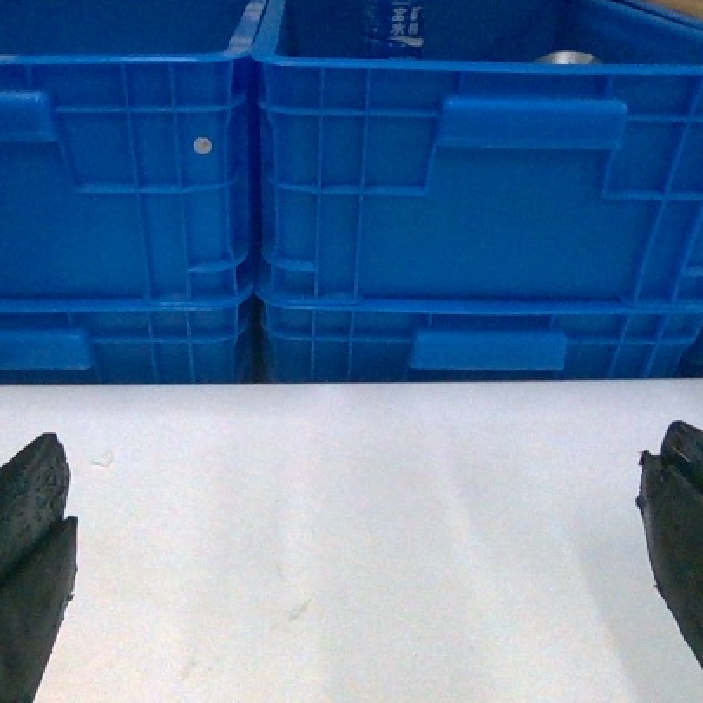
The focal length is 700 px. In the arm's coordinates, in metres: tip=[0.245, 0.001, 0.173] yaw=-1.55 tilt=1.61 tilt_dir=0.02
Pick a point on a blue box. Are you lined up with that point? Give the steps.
Blue box: at (315, 339)
Going straight down, the gripper lands: below the image
Gap right in the image ≈ 0.001 m
Gap up in the image ≈ 0.334 m
Image right, in the arm's axes = (cos(yaw), sin(yaw)) = (cos(-1.55), sin(-1.55)) = (0.021, -1.000)
Image up, in the arm's axes = (-sin(yaw), cos(yaw)) = (1.000, 0.021)
Move = gap right × image right + gap up × image up = 0.001 × (0.021, -1.000) + 0.334 × (1.000, 0.021) = (0.334, 0.006) m
New position = tip + move = (0.245, 0.001) + (0.334, 0.006) = (0.579, 0.007) m
Length of the move = √(0.334² + 0.006²) = 0.334 m
Lined up (within 0.02 m)? 0.334 ≥ 0.02, so no
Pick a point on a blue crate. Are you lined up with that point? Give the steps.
Blue crate: at (469, 172)
Going straight down, the gripper lands: below the image
Gap right in the image ≈ 0.092 m
Gap up in the image ≈ 0.329 m
Image right, in the arm's axes = (cos(yaw), sin(yaw)) = (cos(-1.55), sin(-1.55)) = (0.021, -1.000)
Image up, in the arm's axes = (-sin(yaw), cos(yaw)) = (1.000, 0.021)
Move = gap right × image right + gap up × image up = 0.092 × (0.021, -1.000) + 0.329 × (1.000, 0.021) = (0.331, -0.085) m
New position = tip + move = (0.245, 0.001) + (0.331, -0.085) = (0.576, -0.084) m
Length of the move = √(0.331² + (-0.085)²) = 0.342 m
Lined up (within 0.02 m)? 0.342 ≥ 0.02, so no
